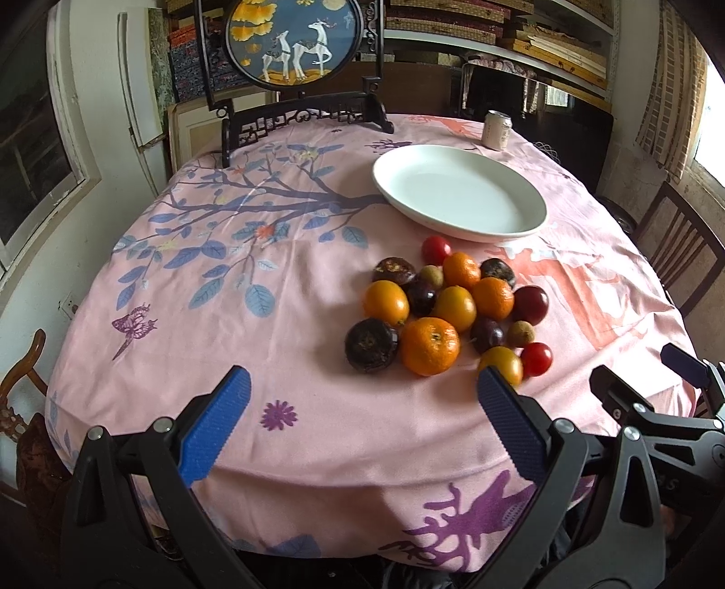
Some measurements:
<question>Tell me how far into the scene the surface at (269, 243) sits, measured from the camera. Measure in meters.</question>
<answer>Around 0.304 meters</answer>
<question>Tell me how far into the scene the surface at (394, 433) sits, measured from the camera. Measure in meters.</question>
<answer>Around 0.170 meters</answer>
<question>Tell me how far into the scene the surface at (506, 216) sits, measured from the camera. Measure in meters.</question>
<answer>Around 0.341 meters</answer>
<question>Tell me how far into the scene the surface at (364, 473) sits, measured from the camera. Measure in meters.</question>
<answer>Around 0.127 meters</answer>
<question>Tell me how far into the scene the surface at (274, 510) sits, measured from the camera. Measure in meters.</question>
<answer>Around 0.126 meters</answer>
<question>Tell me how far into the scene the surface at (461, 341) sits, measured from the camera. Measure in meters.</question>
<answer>Around 0.220 meters</answer>
